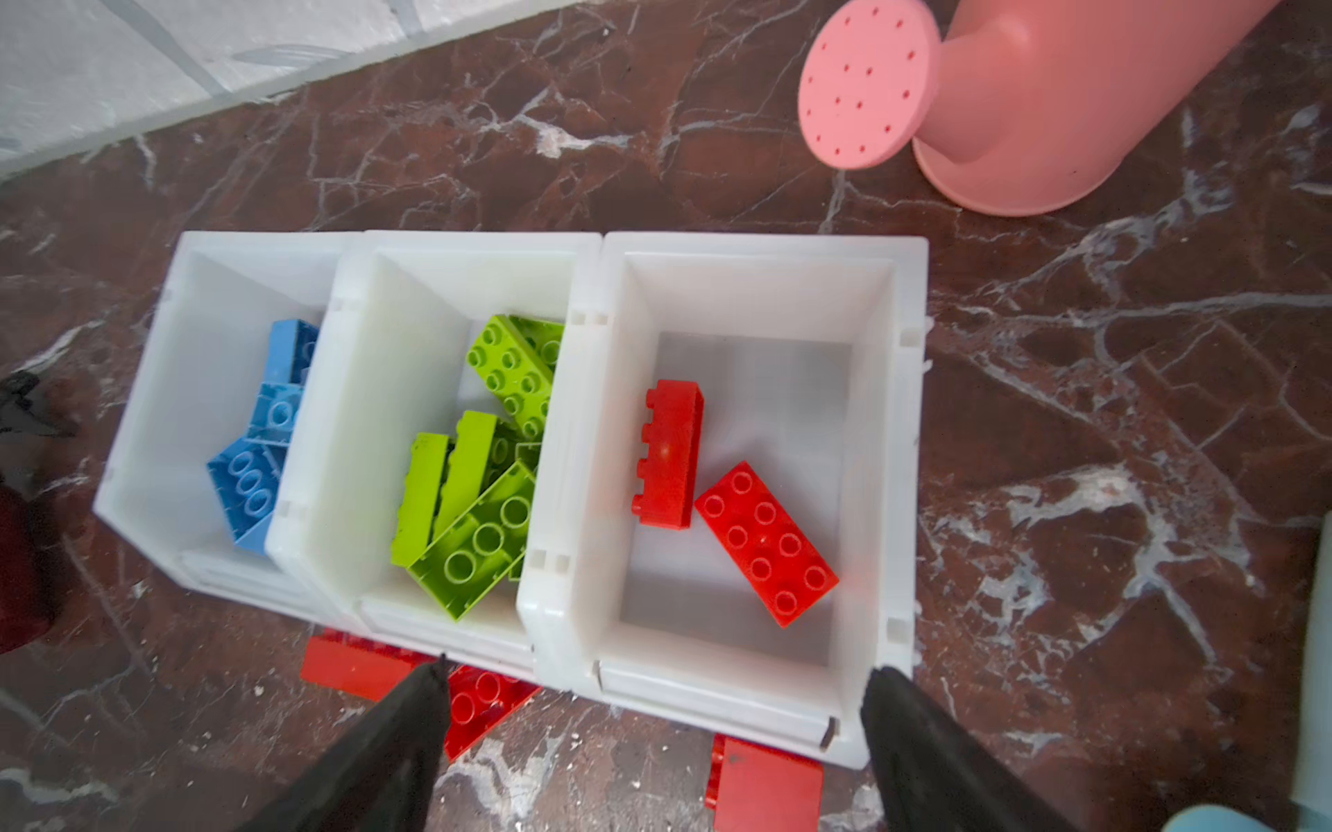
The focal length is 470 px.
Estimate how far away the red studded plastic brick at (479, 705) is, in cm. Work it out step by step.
Physical size ≈ 3.2 cm
Edge pixels: (451, 672), (496, 725)
Size in pixels = √((496 − 451)² + (725 − 672)²) = 70 px
Distance = focal length × physical size ÷ size in pixels = 470 × 3.2 ÷ 70 = 21.5 cm
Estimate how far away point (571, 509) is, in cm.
17.3
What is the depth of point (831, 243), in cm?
17.0
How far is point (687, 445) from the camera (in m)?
0.213
